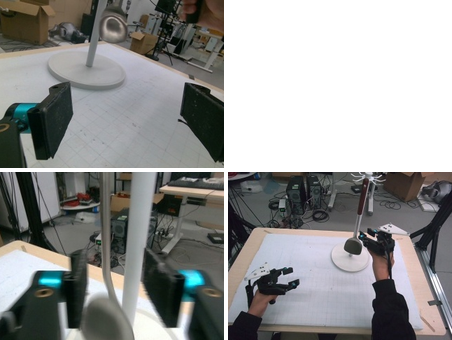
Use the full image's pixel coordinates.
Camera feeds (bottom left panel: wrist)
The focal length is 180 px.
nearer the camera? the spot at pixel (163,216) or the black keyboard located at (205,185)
The black keyboard located at (205,185)

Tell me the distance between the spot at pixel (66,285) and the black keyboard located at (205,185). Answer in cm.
Approximately 158.3 centimeters

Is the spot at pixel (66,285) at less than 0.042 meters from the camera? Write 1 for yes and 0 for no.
0

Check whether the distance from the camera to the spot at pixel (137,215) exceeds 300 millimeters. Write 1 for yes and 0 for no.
0

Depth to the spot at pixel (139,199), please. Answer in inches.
Approximately 5.6 inches

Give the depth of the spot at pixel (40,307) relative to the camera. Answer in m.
Approximately 0.059 meters

